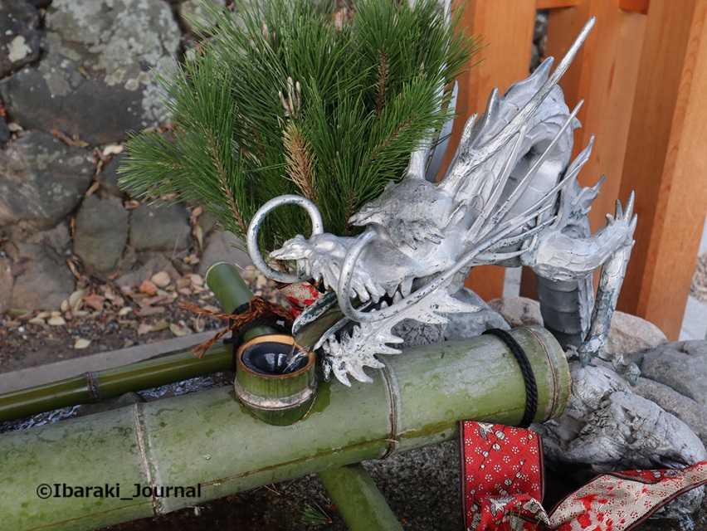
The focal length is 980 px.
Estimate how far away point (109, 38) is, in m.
1.947
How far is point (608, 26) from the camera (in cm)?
149.4
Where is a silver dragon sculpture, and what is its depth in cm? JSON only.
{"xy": [466, 231], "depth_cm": 102.6}
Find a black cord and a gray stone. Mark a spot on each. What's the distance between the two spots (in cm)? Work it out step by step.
Black cord: pixel (525, 375), depth ≈ 107.1 cm
Gray stone: pixel (100, 232), depth ≈ 204.6 cm
Difference across the image ≈ 73.8 cm
Depth difference = 204.6 − 107.1 = 97.5 cm
Straight-line distance = √(difference across the image² + depth difference²) = √(73.8² + 97.5²) = 122.3 cm
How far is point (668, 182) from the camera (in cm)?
147.9
